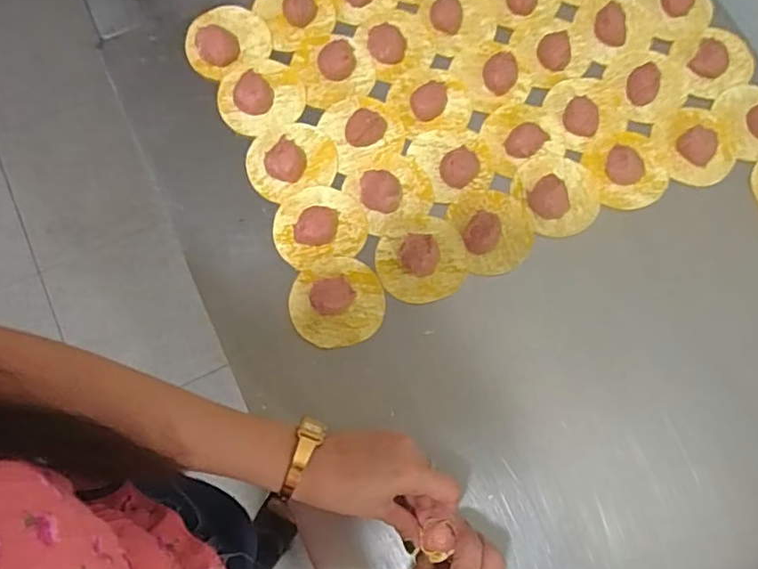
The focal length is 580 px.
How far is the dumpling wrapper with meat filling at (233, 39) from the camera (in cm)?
57.1
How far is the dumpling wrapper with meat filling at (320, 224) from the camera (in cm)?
52.6
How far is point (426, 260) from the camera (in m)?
0.505
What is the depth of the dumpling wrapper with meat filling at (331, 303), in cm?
50.7
